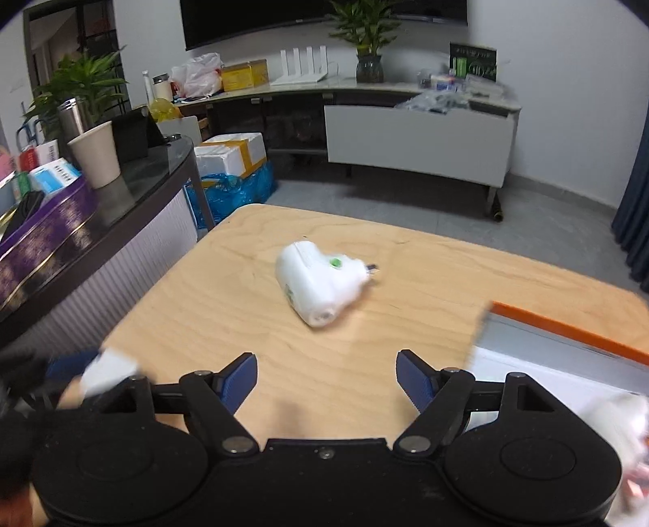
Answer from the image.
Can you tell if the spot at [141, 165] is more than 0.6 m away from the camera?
nope

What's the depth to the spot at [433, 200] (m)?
roughly 1.116 m

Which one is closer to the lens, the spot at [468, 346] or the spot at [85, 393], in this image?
the spot at [85, 393]

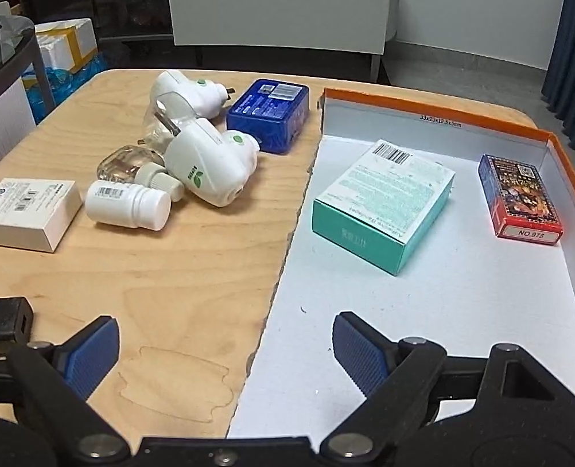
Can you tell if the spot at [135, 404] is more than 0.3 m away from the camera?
nope

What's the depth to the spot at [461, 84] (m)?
roughly 1.410 m

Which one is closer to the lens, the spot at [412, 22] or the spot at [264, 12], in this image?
the spot at [264, 12]

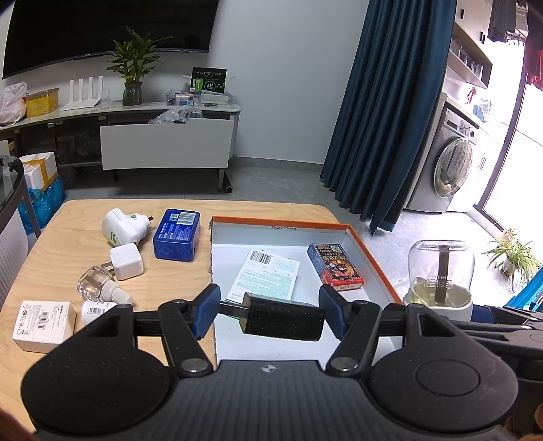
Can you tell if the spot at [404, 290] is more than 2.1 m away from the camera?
nope

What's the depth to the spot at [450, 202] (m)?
roughly 1.808 m

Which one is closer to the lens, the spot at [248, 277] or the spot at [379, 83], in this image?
the spot at [248, 277]

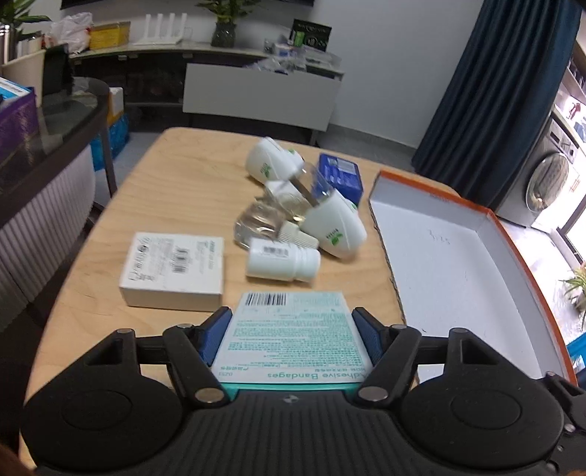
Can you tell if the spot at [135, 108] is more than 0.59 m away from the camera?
yep

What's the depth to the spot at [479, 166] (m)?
roughly 1.078 m

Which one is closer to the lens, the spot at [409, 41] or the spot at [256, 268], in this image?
the spot at [256, 268]

